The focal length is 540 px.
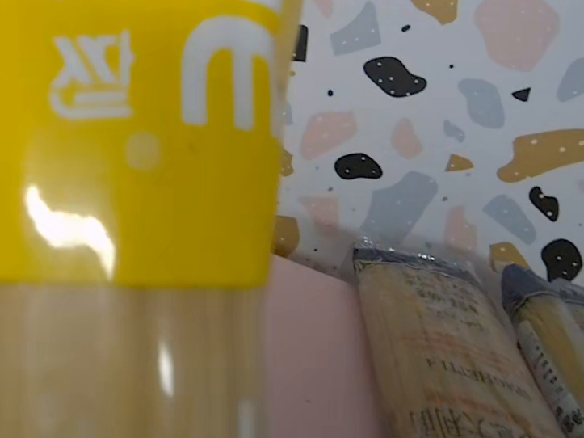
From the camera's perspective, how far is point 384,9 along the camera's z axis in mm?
475

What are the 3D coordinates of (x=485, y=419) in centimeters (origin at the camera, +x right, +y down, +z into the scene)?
(7.5, 7.8, 29.1)

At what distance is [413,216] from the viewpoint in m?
0.552

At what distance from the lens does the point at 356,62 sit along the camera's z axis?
19.39 inches

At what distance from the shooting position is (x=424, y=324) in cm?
33.9

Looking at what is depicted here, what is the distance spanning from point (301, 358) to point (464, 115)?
275mm

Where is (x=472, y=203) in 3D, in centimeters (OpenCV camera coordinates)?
(14.3, -1.7, 54.4)

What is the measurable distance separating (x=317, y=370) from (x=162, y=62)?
27.8 centimetres

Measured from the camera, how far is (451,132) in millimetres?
518

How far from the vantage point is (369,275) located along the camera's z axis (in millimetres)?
378

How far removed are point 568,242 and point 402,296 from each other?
0.836 ft

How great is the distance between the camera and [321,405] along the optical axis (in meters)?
0.303

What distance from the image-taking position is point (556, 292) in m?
0.401

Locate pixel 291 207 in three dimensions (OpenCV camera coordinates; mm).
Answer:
(-5, -12, 555)

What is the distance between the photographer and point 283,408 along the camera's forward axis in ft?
0.957

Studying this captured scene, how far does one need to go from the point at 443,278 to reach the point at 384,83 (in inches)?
7.21

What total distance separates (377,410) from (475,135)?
276 millimetres

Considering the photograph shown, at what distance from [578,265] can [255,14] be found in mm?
549
